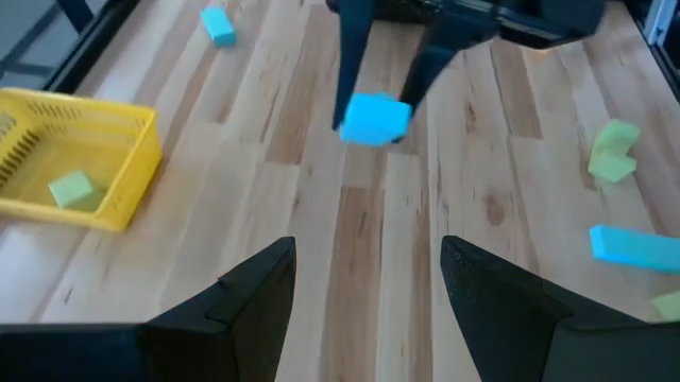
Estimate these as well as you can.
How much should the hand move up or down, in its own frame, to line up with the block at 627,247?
The up/down move of the end effector in its own frame that lines it up with the block at 627,247 is 9.6 cm down.
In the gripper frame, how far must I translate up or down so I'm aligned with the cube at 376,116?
Target offset 3.3 cm up.
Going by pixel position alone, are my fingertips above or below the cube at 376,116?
The fingertips appear below the cube at 376,116 in the frame.
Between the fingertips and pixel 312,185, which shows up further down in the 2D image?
In the 2D image, the fingertips appear further down.
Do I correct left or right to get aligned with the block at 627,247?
Right.
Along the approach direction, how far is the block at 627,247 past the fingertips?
It's 17.8 cm.
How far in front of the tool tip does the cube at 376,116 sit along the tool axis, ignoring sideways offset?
Looks like 7.9 cm.
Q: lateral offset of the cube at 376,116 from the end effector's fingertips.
0.7 cm to the right to line up with the cube at 376,116.
